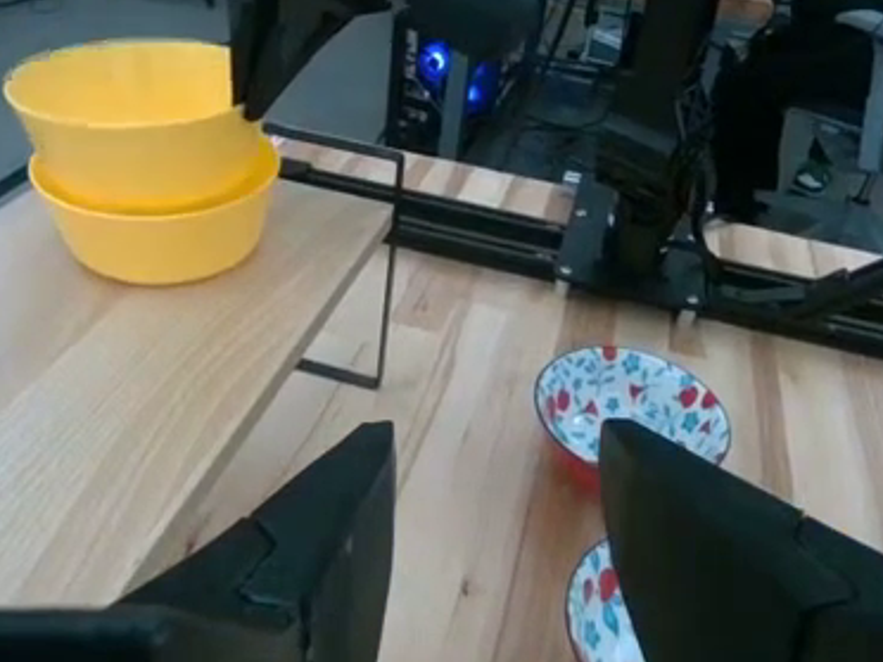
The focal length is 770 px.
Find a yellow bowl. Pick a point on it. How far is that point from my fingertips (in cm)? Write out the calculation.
Where the fingertips would meet: at (506, 460), depth ≈ 11.0 cm
Yellow bowl: at (141, 138), depth ≈ 33.2 cm
Ahead = object depth - fingertip depth = 33.2 - 11.0 = 22.2 cm
Right of the fingertips ≈ -13.7 cm
Down from the fingertips ≈ -10.0 cm
Total distance = √(ahead² + right² + down²) = √(22.2² + (-13.7)² + (-10.0)²) = 27.9 cm
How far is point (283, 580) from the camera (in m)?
0.06
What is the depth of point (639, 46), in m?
0.54
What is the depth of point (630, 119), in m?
0.57
